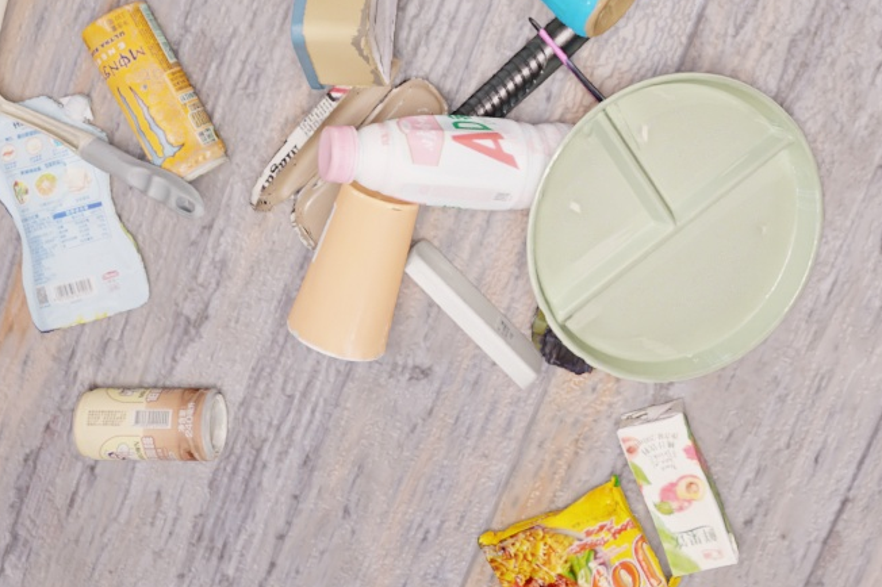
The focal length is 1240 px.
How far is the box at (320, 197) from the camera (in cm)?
94.6
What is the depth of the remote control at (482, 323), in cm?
95.7
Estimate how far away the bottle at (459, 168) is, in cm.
89.9
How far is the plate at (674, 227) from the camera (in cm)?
89.8
